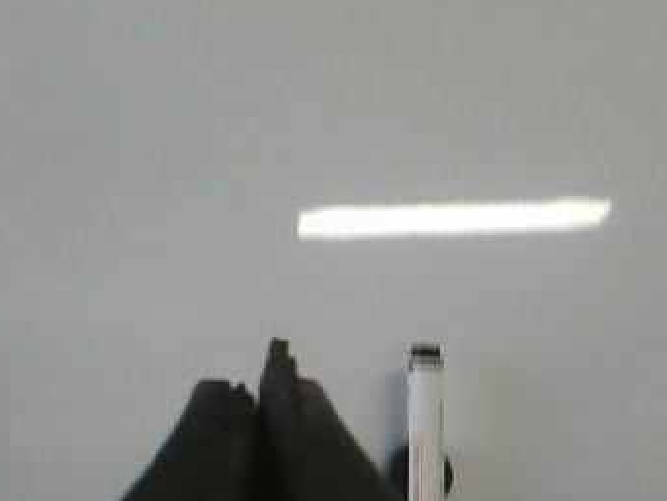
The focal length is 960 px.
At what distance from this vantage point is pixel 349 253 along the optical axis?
43.7 centimetres

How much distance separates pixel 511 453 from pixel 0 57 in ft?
0.956

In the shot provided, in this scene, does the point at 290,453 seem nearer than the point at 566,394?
Yes

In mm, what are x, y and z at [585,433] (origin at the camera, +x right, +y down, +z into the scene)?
(113, 82, 445)

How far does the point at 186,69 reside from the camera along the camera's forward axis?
433 mm

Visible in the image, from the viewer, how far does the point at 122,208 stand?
427mm

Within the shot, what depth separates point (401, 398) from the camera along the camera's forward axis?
0.436 meters

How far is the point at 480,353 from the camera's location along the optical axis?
17.39 inches

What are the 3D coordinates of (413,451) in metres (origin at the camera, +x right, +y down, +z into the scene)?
(0.034, 0.085, 0.412)

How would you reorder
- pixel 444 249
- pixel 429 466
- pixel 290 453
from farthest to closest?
pixel 444 249, pixel 429 466, pixel 290 453

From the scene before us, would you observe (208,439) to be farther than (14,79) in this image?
No

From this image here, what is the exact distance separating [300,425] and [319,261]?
0.329m

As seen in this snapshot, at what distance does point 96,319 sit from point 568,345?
0.213 m

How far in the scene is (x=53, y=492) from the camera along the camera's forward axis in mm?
420

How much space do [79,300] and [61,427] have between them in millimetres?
57

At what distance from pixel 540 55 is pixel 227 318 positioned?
0.616ft

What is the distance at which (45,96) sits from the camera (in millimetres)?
426

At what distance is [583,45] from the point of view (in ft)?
1.484

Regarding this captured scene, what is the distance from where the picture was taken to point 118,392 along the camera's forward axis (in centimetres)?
42.4

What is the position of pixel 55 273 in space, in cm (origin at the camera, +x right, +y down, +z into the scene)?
(-12.5, 1.0, 42.3)

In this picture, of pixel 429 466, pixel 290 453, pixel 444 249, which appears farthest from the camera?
pixel 444 249

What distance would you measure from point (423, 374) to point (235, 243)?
0.101 m

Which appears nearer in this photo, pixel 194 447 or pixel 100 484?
pixel 194 447
